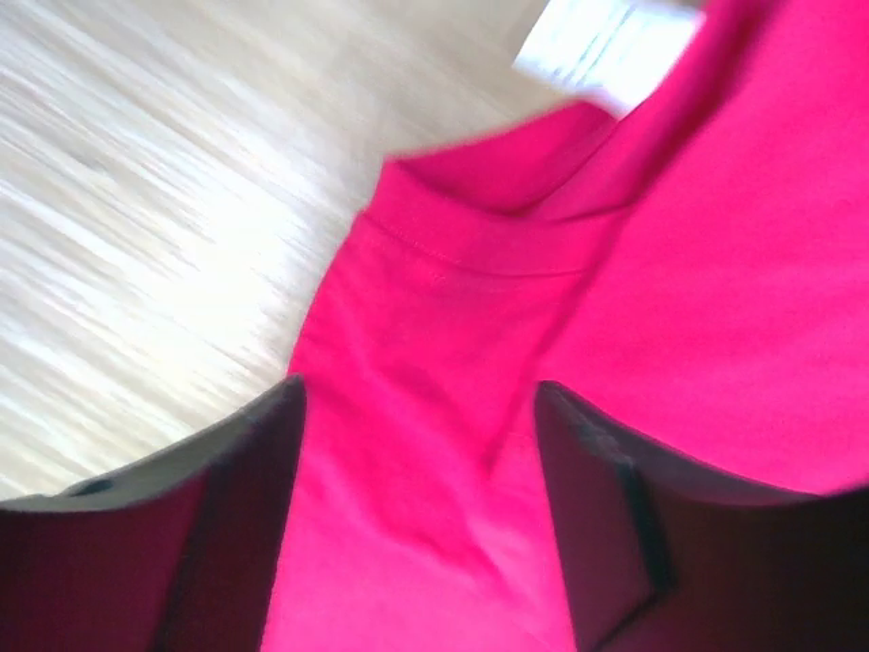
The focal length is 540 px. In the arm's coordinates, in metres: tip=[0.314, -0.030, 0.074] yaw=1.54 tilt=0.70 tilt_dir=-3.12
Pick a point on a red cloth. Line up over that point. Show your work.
Red cloth: pixel (666, 261)
Going straight down, the gripper lands at: (431, 351)
Error right in the picture ≈ 0.082 m
Error up in the picture ≈ 0.036 m
Picture right, in the arm's axes = (cos(yaw), sin(yaw)) = (cos(1.54), sin(1.54)) = (0.031, 1.000)
Picture up, in the arm's axes = (-sin(yaw), cos(yaw)) = (-1.000, 0.031)
Move = error right * picture right + error up * picture up = 0.082 * (0.031, 1.000) + 0.036 * (-1.000, 0.031) = (-0.033, 0.083) m
New position = tip + move = (0.314, -0.030) + (-0.033, 0.083) = (0.281, 0.053) m
Distance to move = sqrt((-0.033)^2 + 0.083^2) = 0.089 m
Lined up to begin with (within 0.02 m)? 0.089 >= 0.02, so no
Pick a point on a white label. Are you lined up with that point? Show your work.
White label: pixel (611, 50)
Going straight down, the gripper lands at: (431, 351)
Error right in the picture ≈ 0.058 m
Error up in the picture ≈ 0.102 m
Picture right, in the arm's axes = (cos(yaw), sin(yaw)) = (cos(1.54), sin(1.54)) = (0.031, 1.000)
Picture up, in the arm's axes = (-sin(yaw), cos(yaw)) = (-1.000, 0.031)
Move = error right * picture right + error up * picture up = 0.058 * (0.031, 1.000) + 0.102 * (-1.000, 0.031) = (-0.100, 0.061) m
New position = tip + move = (0.314, -0.030) + (-0.100, 0.061) = (0.214, 0.031) m
Distance to move = sqrt((-0.100)^2 + 0.061^2) = 0.117 m
Lined up (within 0.02 m)? 0.117 >= 0.02, so no
